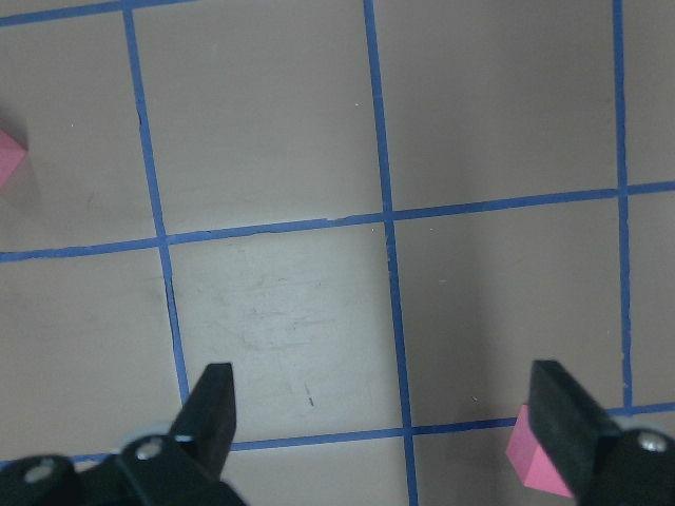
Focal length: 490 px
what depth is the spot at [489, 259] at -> 517 mm
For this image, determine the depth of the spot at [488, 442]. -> 544 mm
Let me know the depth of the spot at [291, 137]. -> 504 mm
